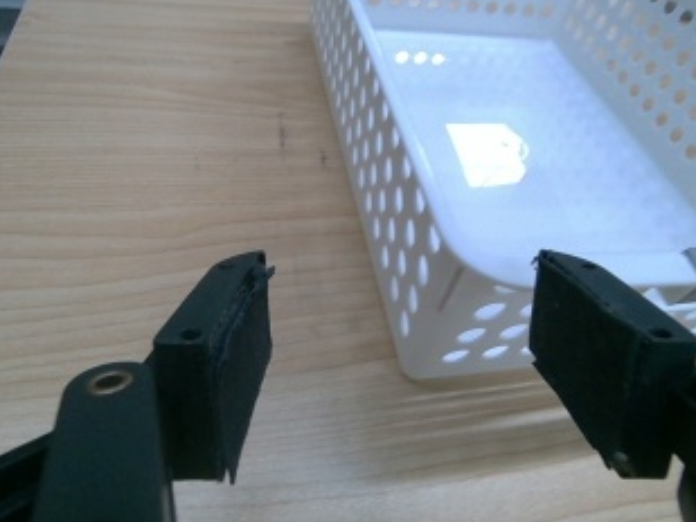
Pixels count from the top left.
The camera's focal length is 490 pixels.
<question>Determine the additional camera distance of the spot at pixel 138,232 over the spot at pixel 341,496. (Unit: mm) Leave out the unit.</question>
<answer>54</answer>
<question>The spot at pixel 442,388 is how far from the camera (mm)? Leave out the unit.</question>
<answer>183</answer>
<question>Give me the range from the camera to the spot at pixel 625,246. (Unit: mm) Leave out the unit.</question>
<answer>246</answer>
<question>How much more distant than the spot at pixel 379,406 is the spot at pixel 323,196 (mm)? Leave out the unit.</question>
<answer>63</answer>
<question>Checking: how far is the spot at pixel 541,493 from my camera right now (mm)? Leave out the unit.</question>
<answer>163</answer>
